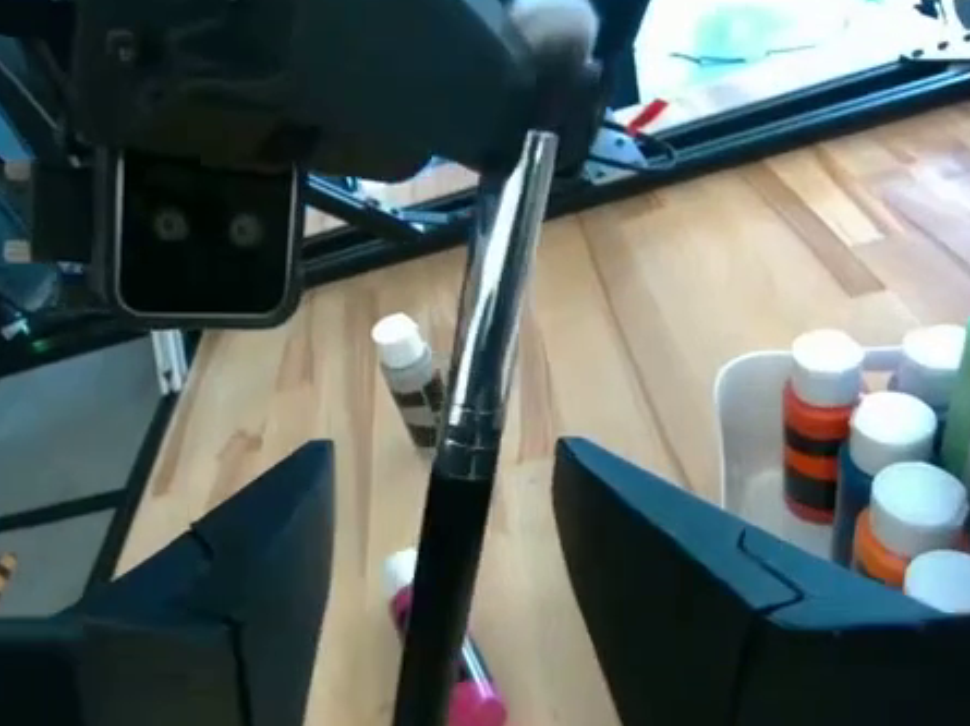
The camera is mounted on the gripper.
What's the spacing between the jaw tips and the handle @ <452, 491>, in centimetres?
Approx. 2.4cm
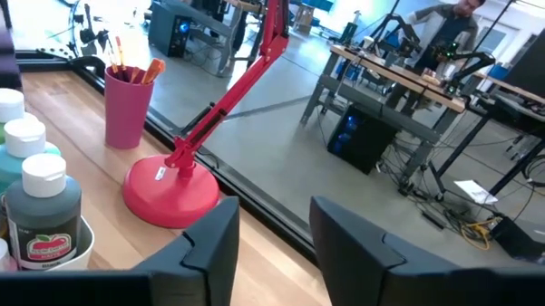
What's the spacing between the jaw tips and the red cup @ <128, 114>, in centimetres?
Approx. 44.6cm
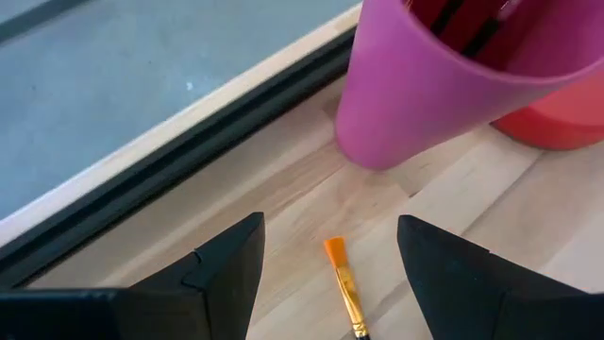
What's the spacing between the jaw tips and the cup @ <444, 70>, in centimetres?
Approx. 6.1cm
